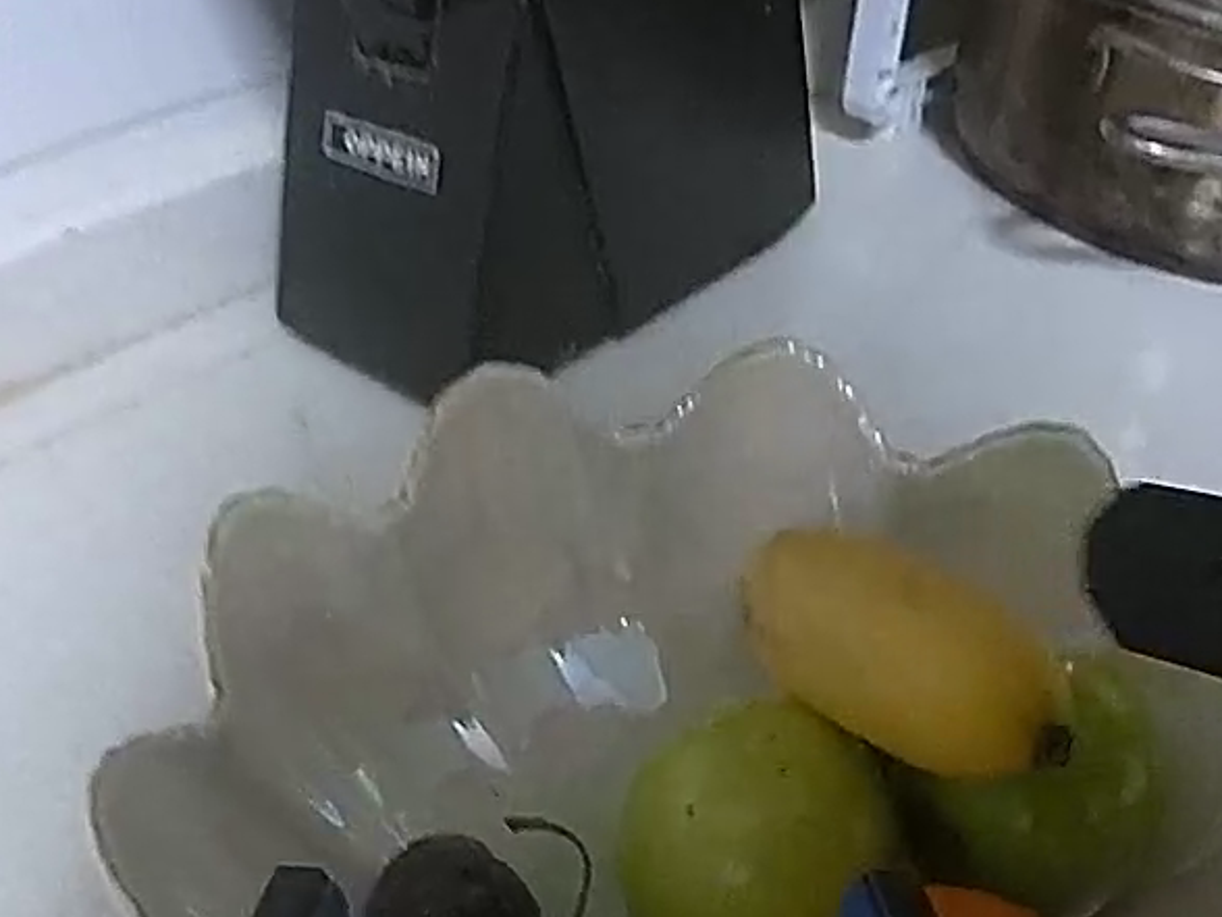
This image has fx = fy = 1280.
### In a mirror-image copy of the picture, is the banana farther left than the black knife block at pixel <601, 134>?
yes

### Measuring distance in pixels from the image's bottom edge, which of the black knife block at pixel <601, 134> or the banana is closer?
the banana

### Scanning the picture left to right like English text, which would you reach first, the banana or the black knife block at pixel <601, 134>?
the black knife block

### Assuming they are the same real size, which would fill more of this camera's frame, the banana or the black knife block at pixel <601, 134>?
the banana

### If the banana and the black knife block at pixel <601, 134> swapped places, would the banana end up farther from the camera than it is now?
yes

